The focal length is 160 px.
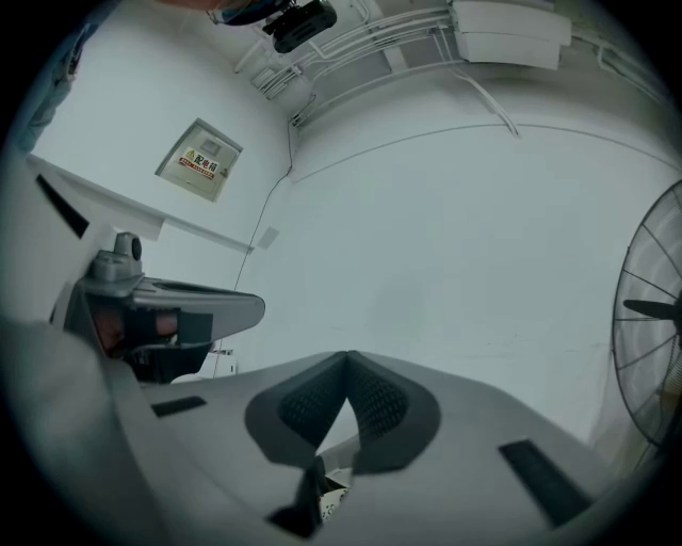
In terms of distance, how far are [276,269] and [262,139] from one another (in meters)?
1.296

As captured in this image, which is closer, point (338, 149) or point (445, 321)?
point (445, 321)

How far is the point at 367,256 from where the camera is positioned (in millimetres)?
802

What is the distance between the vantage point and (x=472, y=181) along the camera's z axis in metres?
0.602

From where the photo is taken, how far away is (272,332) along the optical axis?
3.320 ft

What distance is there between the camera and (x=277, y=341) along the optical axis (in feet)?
3.165

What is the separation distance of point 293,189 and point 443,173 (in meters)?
1.214

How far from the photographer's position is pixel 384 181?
33.96 inches

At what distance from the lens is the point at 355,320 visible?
2.444 feet

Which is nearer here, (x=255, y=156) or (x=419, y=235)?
(x=419, y=235)

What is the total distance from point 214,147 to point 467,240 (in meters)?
1.777

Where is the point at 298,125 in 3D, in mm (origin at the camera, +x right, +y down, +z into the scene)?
(-566, -1806, 1537)

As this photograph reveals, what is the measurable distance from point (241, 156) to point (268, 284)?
1.115 m

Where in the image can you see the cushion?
(331, 493)

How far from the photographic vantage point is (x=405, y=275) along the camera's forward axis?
0.681m

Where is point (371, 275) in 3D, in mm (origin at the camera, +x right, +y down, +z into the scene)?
(127, 19, 763)

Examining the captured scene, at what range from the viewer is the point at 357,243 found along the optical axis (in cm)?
84.9
